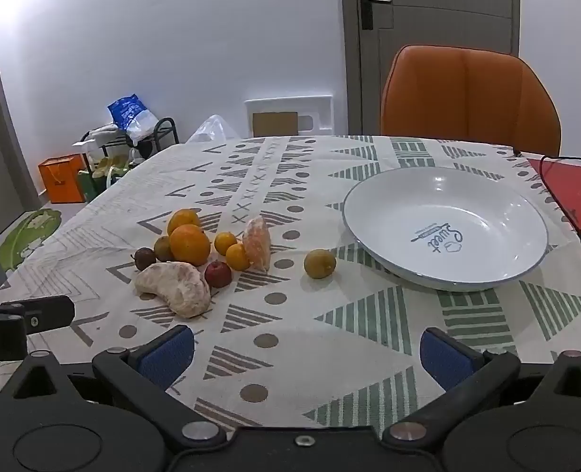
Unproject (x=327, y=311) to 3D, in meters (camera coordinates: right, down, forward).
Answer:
(0.029, 0.061, 0.280)

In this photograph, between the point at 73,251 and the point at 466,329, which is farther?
the point at 73,251

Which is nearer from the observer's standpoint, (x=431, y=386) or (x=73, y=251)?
(x=431, y=386)

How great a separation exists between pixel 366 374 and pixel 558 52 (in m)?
1.475

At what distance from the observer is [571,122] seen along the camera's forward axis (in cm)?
95.6

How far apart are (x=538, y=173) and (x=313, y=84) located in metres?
1.449

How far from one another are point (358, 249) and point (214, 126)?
1.561 m

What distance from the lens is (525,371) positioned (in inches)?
2.87

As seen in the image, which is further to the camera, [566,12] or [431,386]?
[566,12]

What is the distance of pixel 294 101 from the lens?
1.727 meters

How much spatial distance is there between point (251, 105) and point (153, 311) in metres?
1.658

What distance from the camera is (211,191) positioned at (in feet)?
1.556

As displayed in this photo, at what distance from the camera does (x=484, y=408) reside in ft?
0.203

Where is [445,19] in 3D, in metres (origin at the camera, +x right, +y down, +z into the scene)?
(0.724, -1.043, 1.338)

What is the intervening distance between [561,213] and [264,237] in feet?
1.137

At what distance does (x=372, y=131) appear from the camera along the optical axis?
5.746ft

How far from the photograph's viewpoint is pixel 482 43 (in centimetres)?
135.4

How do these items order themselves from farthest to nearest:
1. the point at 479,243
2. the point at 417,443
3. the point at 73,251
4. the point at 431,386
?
the point at 73,251 > the point at 479,243 > the point at 431,386 > the point at 417,443

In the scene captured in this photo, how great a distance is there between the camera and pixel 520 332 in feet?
0.759

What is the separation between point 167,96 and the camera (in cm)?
186.0

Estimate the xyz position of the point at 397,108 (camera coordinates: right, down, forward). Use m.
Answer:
(0.232, -0.283, 0.720)

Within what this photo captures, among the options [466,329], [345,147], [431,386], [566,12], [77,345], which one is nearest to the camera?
[431,386]

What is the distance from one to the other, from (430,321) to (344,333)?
7.0 centimetres
